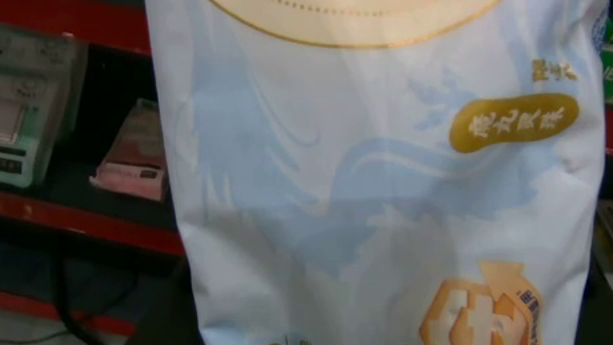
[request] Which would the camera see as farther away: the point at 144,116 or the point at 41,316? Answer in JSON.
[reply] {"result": "point at 41,316"}
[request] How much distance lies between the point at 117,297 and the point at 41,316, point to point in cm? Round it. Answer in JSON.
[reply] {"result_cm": 20}
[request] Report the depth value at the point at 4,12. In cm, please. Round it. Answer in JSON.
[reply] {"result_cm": 41}
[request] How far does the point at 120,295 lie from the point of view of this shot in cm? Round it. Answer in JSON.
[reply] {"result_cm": 104}
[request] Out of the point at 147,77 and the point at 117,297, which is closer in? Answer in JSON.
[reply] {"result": "point at 147,77"}
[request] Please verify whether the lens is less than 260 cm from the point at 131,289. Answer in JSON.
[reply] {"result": true}
